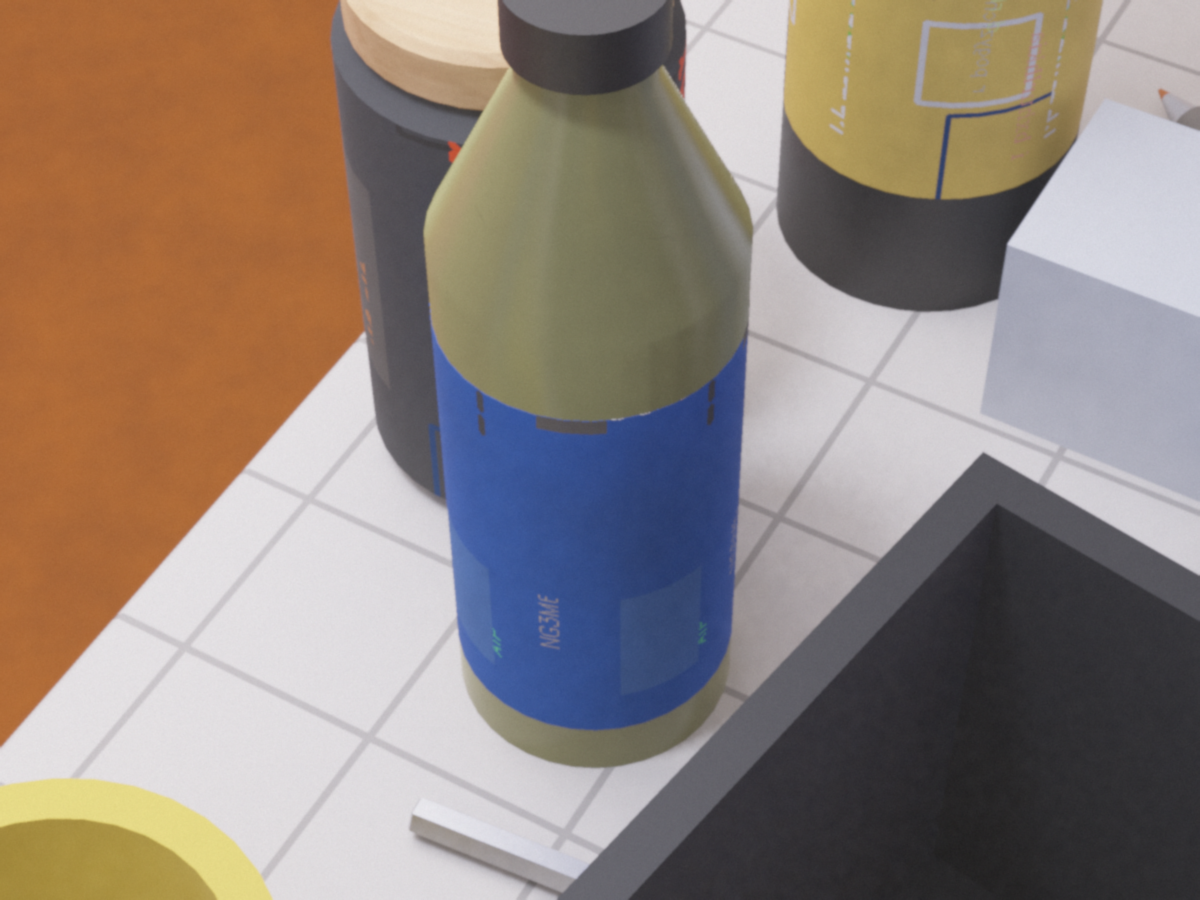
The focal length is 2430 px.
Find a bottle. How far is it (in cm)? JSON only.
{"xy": [591, 388], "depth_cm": 44.2}
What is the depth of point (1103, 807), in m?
0.464
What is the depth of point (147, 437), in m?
1.770
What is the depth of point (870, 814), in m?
0.462
